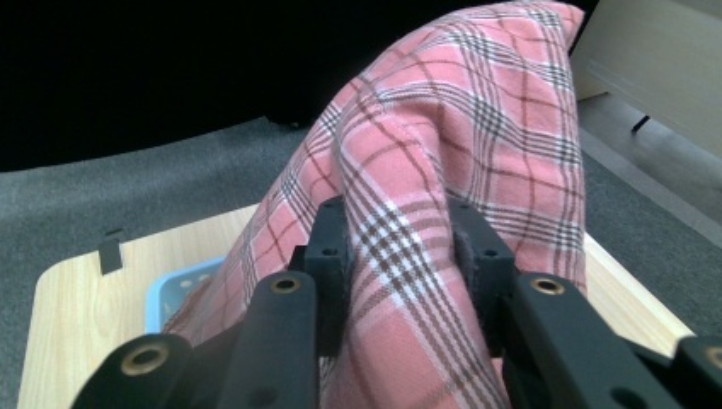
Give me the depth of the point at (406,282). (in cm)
7.6
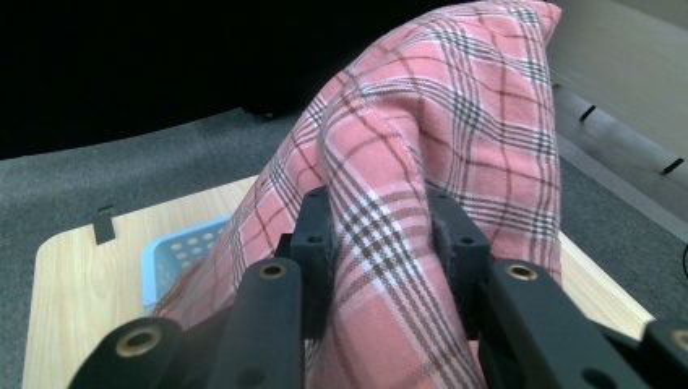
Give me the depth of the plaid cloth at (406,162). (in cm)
8.8
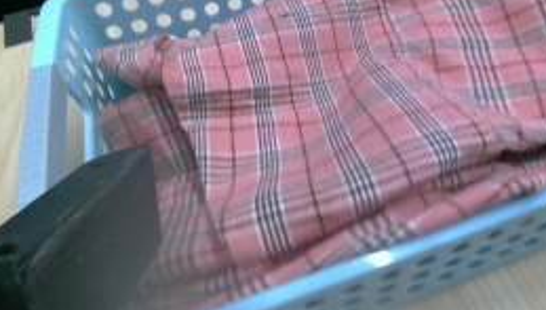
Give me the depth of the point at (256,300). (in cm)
14.3
